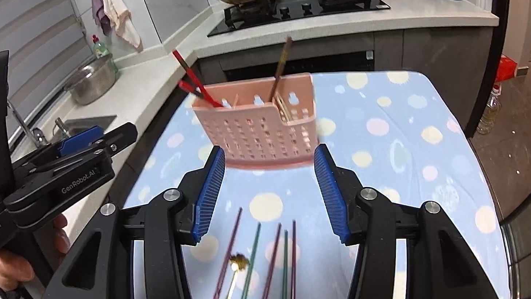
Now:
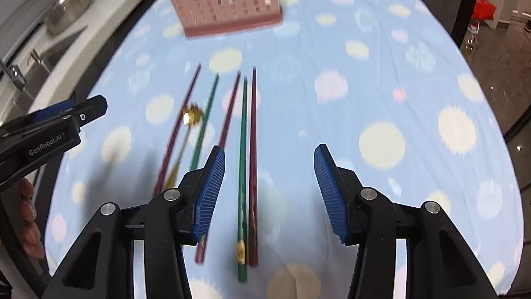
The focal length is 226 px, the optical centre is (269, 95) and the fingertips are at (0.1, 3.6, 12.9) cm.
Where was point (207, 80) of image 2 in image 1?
[250, 227]
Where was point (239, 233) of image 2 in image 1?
out of view
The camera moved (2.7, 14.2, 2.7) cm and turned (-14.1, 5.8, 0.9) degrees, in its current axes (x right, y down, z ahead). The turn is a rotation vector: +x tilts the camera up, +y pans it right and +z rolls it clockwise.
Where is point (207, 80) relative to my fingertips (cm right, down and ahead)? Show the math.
Same point in image 1: (250, 227)
Lens distortion: too large to triangulate
Estimated depth: about 31.0 cm
Right of the camera: about -8.7 cm
Down from the camera: about -2.2 cm
Offset = (right, down, depth) - fingertips = (-8.7, -2.2, 31.0) - (0.1, 3.6, 12.9) = (-8.8, -5.8, 18.1) cm
Between the fingers? no
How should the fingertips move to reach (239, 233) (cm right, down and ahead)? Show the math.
Same point in image 1: out of view, so can't triangulate
Estimated depth: about 17.7 cm
Right of the camera: about -2.7 cm
Down from the camera: about 12.5 cm
Offset = (right, down, depth) - fingertips = (-2.7, 12.5, 17.7) - (0.1, 3.6, 12.9) = (-2.8, 8.9, 4.8) cm
Between the fingers? no
